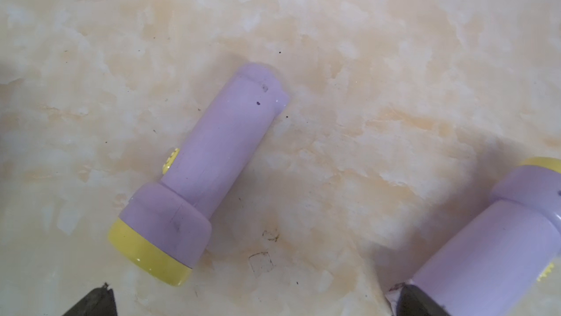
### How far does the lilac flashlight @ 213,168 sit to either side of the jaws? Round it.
left 2 centimeters

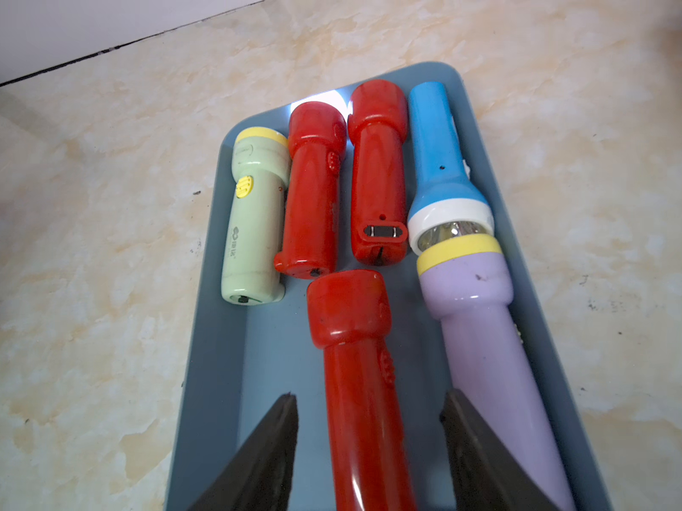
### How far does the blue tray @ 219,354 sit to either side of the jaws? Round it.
left 10 centimeters

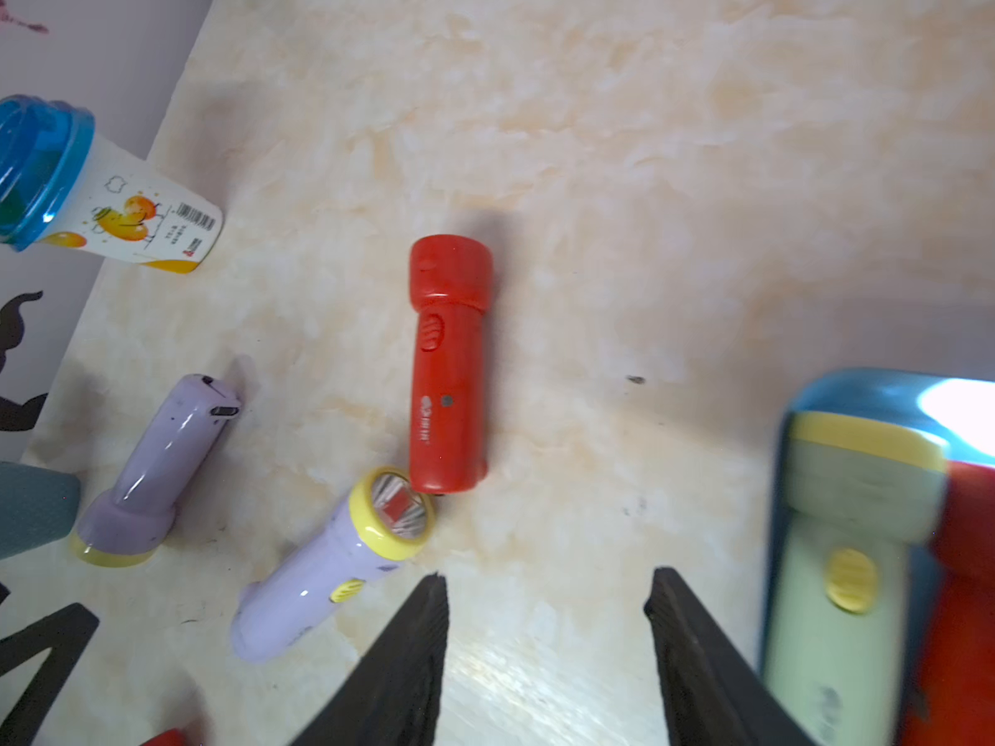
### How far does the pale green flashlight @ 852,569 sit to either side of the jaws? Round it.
right 10 centimeters

